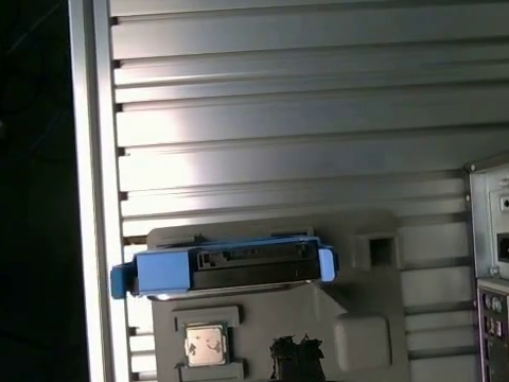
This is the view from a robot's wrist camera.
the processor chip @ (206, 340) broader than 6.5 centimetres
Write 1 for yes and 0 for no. 0
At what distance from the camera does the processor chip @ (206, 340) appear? roughly 344 millimetres
